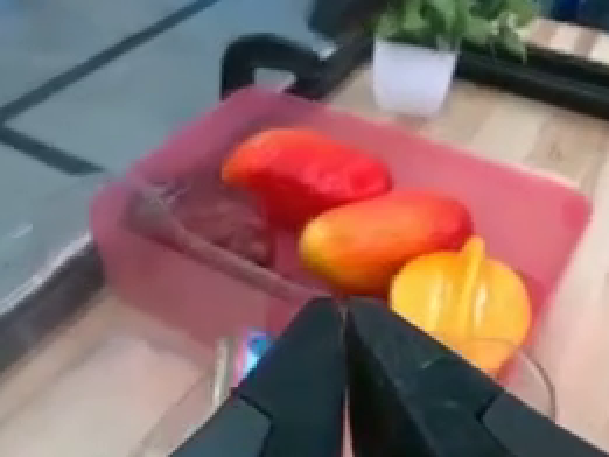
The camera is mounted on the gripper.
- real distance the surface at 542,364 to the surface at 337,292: 0.13 m.
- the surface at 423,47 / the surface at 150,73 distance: 2.07 m.
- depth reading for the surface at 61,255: 0.46 m.
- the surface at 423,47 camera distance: 0.61 m.
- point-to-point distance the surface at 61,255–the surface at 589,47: 0.58 m.
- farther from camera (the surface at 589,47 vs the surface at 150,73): The surface at 150,73.
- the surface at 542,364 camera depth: 0.45 m.
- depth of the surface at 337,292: 0.45 m.
